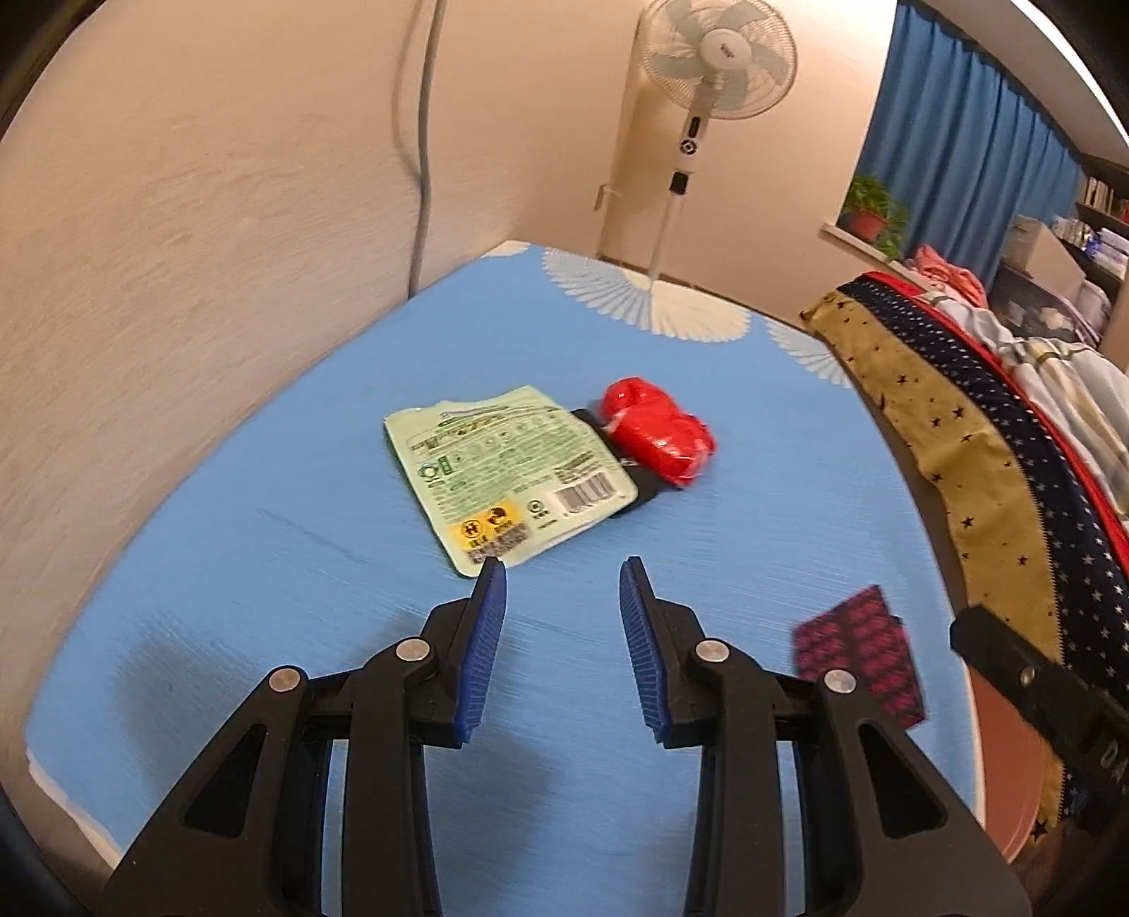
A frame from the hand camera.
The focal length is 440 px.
[request] Set the gripper width for the crumpled red wrapper @ (x=660, y=430): how wide is it, in millimetres? Return JSON.
[reply] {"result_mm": 77}
[request] depth of the pale green snack pouch
(in millimetres) Return JSON.
[reply] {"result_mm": 219}
[request] Which of these is closer to the viewer: the black wrapper @ (x=644, y=484) or the blue table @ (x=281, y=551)? Return JSON.
[reply] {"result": "blue table"}
